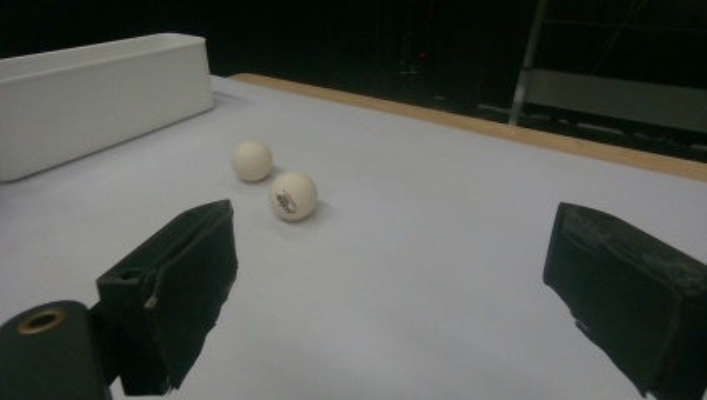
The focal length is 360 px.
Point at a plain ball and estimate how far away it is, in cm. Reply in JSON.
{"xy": [252, 162], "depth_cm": 33.8}
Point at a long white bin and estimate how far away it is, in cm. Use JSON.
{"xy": [90, 92], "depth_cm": 38.4}
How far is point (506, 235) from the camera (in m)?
0.285
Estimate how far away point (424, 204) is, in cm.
32.3
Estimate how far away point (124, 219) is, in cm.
31.0
